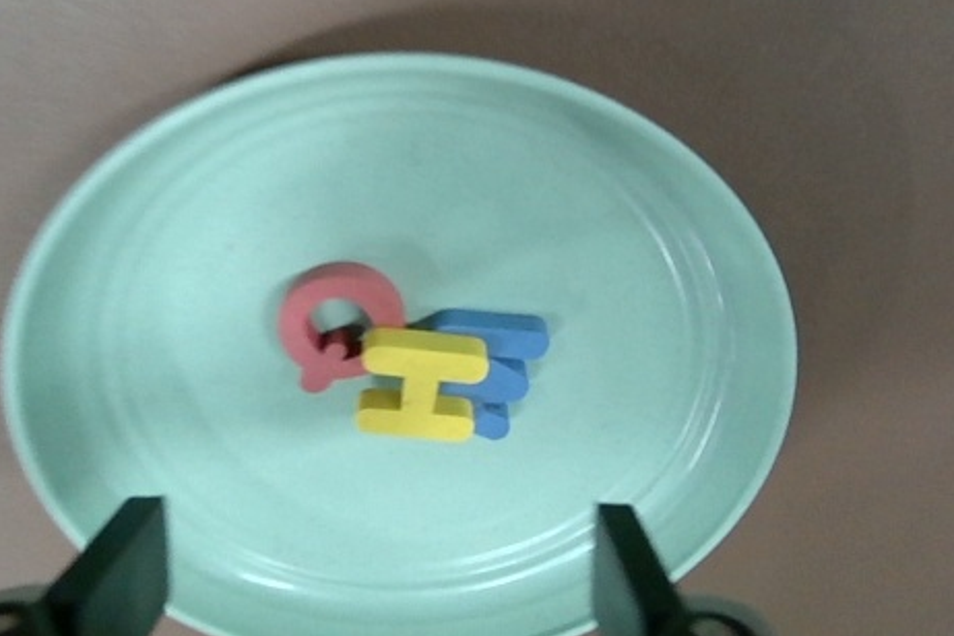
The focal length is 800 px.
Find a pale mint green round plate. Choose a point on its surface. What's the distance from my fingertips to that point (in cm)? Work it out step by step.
Where the fingertips would meet: pixel (381, 550), depth: about 16.4 cm
Pale mint green round plate: pixel (496, 186), depth: about 19.5 cm
Ahead = object depth - fingertip depth = 19.5 - 16.4 = 3.1 cm
Right of the fingertips: about 2.6 cm
Down from the fingertips: about -7.7 cm
Total distance = sqrt(ahead^2 + right^2 + down^2) = sqrt(3.1^2 + 2.6^2 + (-7.7)^2) = 8.7 cm
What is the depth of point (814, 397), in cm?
24.0
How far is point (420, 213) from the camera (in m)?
0.200
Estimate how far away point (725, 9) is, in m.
0.183
